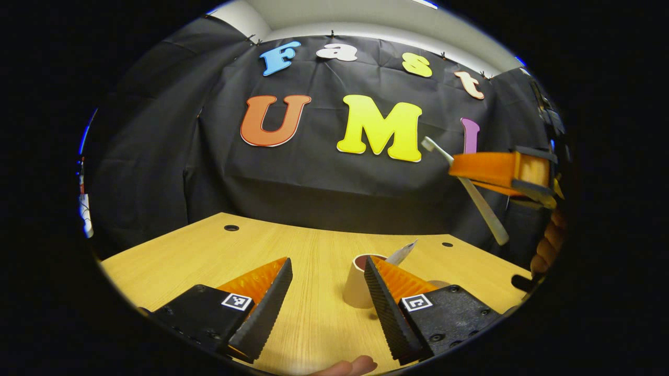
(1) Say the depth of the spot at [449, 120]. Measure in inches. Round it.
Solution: 22in
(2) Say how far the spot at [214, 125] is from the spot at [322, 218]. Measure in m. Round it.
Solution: 0.64m
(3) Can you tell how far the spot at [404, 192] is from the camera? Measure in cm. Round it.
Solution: 60cm
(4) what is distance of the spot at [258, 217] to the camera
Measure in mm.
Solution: 609mm
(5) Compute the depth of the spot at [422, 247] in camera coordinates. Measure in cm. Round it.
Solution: 50cm
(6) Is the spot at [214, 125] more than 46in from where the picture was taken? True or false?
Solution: False
